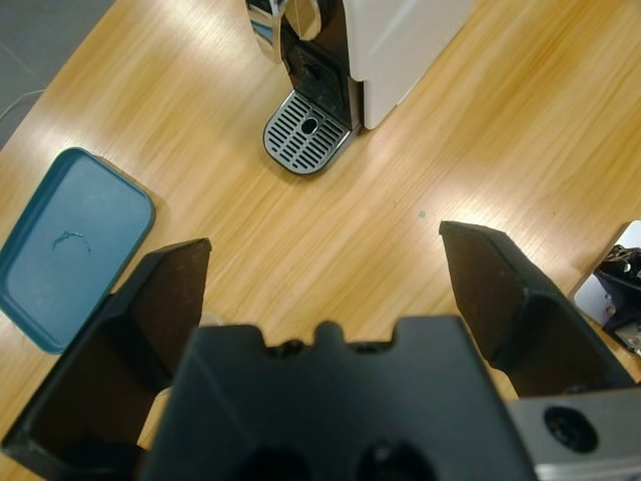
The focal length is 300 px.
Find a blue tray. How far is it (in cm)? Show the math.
Pixel: (85, 220)
Edge pixels: (17, 325), (116, 172)
Span in the image = √((116 - 17)² + (325 - 172)²) = 182 px
Real span ≈ 24.1 cm
Depth = focal length · real span / span in the image = 300 · 24.1 / 182 = 39.7 cm
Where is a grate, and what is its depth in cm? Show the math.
Pixel: (303, 137)
Edge pixels: (273, 116), (331, 158)
Span in the image = √((331 - 273)² + (158 - 116)²) = 72 px
Real span ≈ 8.2 cm
Depth = focal length · real span / span in the image = 300 · 8.2 / 72 = 34.2 cm
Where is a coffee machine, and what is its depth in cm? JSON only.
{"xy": [355, 55], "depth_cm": 21.0}
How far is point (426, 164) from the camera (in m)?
0.334
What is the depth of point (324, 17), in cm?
18.7
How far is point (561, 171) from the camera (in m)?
0.315
